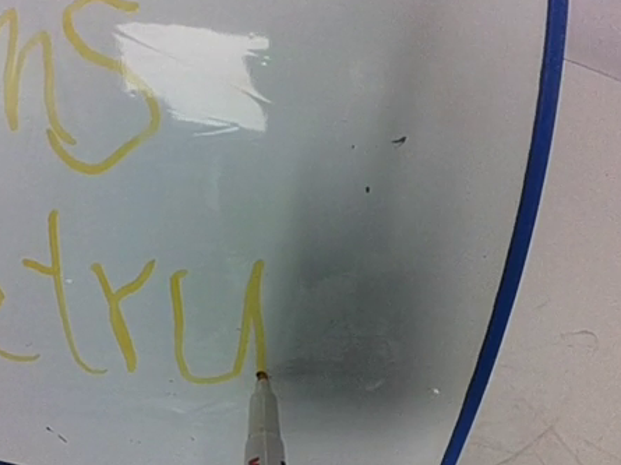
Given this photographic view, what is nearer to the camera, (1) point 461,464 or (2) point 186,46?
(2) point 186,46

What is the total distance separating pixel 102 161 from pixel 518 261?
0.121 meters

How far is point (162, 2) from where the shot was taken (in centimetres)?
10.7

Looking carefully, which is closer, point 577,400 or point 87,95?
point 87,95

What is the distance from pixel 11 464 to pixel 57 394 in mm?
60

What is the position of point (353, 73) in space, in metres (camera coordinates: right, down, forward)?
(0.011, -0.039, 0.114)

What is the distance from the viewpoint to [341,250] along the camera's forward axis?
131 millimetres

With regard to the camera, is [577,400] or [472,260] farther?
[577,400]

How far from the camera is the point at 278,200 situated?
0.126 metres

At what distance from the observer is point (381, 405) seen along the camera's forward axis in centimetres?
15.0

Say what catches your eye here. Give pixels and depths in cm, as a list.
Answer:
- white marker (264, 458): 10.1 cm
- board (415, 147): 12.1 cm

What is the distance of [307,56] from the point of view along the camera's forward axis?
11.3 cm

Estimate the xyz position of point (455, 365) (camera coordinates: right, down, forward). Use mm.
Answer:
(47, 41, 145)

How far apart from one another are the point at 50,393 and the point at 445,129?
0.158 m

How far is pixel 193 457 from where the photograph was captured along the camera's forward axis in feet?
0.521

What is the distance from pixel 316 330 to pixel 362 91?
69 millimetres

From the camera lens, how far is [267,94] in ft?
0.382

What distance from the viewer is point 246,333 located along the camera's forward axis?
5.54 inches
